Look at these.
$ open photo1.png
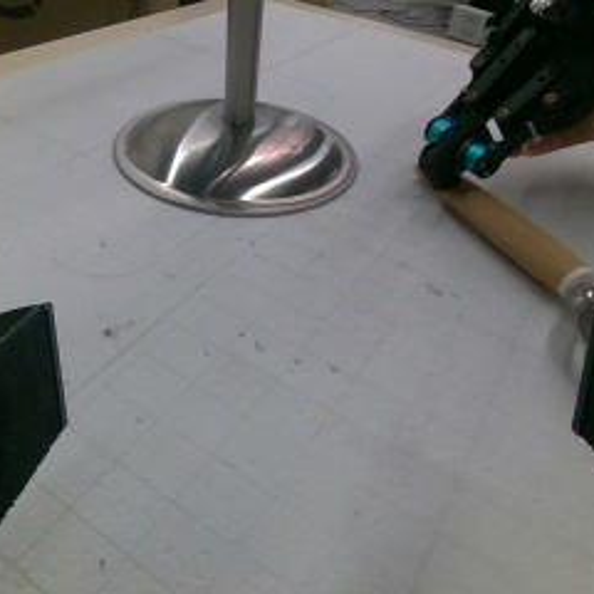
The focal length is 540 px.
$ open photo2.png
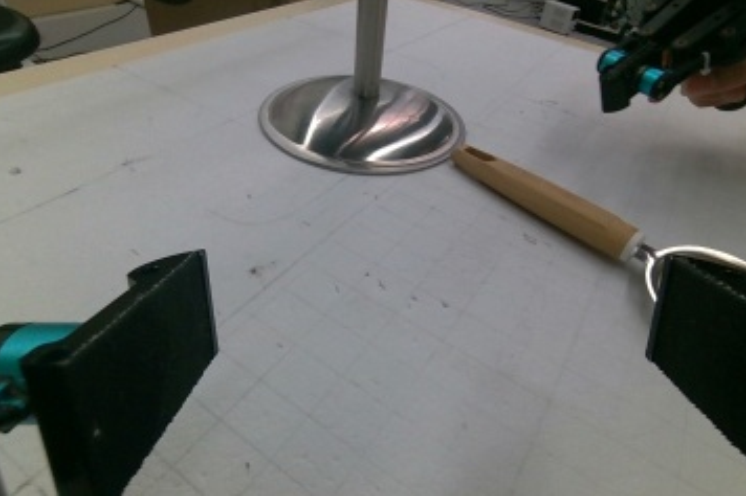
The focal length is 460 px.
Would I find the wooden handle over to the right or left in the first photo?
Right.
